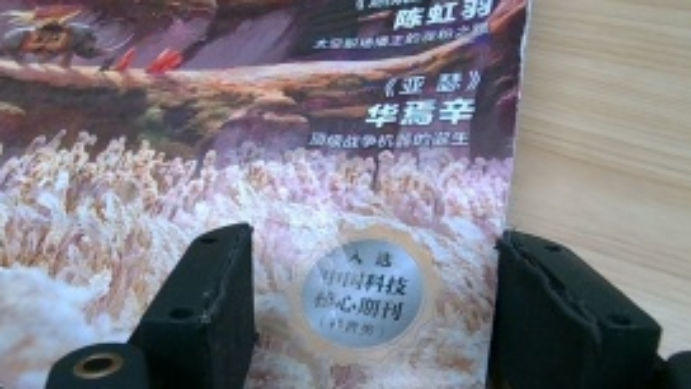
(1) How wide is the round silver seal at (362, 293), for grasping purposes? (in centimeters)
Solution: Measured across, the round silver seal at (362, 293) comes to 2.2cm.
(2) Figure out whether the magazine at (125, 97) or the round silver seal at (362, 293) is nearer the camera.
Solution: Of the magazine at (125, 97) and the round silver seal at (362, 293), the one nearer the lens is the round silver seal.
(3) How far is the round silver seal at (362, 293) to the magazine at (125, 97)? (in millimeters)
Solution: A straight line from the round silver seal at (362, 293) to the magazine at (125, 97) would be 99mm long.
